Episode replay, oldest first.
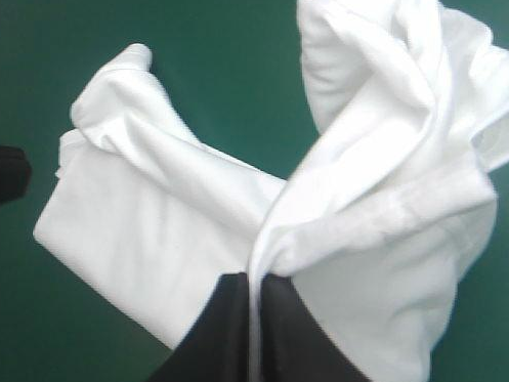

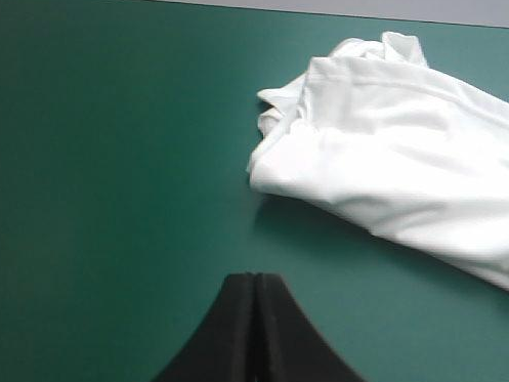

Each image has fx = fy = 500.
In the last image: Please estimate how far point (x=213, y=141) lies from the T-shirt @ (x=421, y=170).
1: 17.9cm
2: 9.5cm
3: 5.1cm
1
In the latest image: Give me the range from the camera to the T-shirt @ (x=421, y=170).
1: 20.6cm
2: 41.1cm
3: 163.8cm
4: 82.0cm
2
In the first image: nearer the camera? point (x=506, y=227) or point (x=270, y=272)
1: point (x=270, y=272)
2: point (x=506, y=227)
1
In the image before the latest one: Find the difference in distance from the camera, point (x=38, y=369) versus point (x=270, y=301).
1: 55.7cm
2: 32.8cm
2
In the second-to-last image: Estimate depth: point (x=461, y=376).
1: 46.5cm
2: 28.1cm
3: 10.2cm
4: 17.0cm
2
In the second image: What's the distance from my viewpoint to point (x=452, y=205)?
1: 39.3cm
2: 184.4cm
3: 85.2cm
1
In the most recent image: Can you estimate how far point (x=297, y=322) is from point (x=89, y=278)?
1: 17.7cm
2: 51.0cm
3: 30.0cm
3
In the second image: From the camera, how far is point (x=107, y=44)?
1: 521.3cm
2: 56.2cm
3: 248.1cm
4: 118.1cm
2
